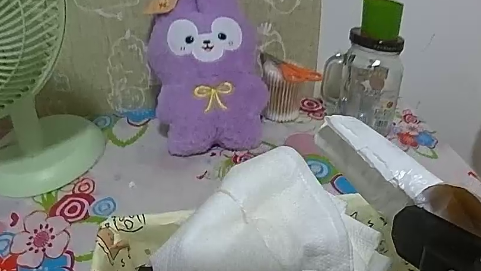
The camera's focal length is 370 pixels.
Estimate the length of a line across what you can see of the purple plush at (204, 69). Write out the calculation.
Real size: about 12.5 cm
Endpoints: (157, 76), (256, 62)
Size in the image = sqrt((256 - 157)^2 + (76 - 62)^2) = 100 px
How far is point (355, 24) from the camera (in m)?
0.520
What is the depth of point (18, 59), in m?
0.275
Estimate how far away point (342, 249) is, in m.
0.122
